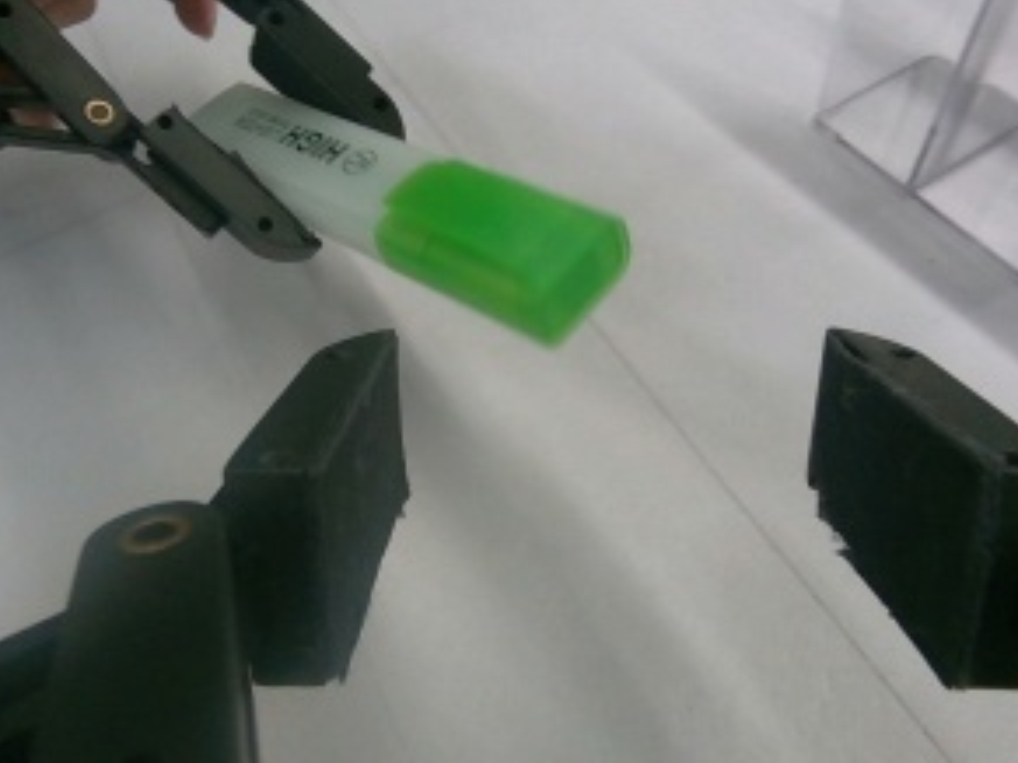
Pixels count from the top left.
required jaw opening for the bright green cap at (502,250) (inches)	1
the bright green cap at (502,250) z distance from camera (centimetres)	12
